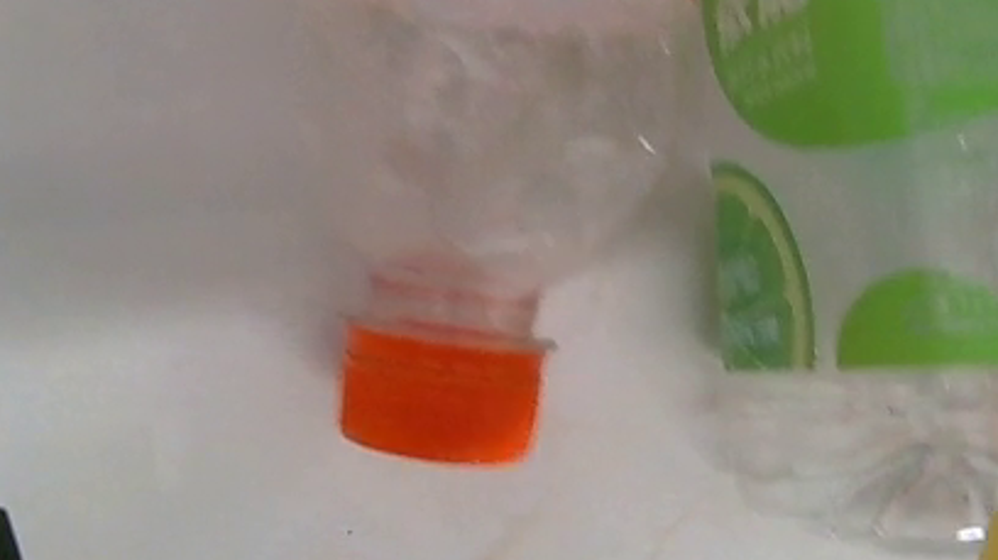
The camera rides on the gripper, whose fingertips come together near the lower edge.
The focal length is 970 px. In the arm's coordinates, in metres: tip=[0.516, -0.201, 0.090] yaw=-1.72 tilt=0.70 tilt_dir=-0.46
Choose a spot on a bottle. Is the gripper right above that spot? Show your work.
Bottle: pixel (955, 333)
Spot straight below the gripper: (396, 494)
Error right in the image ≈ 0.062 m
Error up in the image ≈ 0.023 m
Image right, in the arm's axes = (cos(yaw), sin(yaw)) = (cos(-1.72), sin(-1.72)) = (-0.149, -0.989)
Image up, in the arm's axes = (-sin(yaw), cos(yaw)) = (0.989, -0.149)
Move = error right × image right + error up × image up = 0.062 × (-0.149, -0.989) + 0.023 × (0.989, -0.149) = (0.014, -0.065) m
Goal = tip + move = (0.516, -0.201) + (0.014, -0.065) = (0.530, -0.266) m
Length of the move = √(0.014² + (-0.065)²) = 0.066 m
Lined up (within 0.02 m)? 0.066 ≥ 0.02, so no
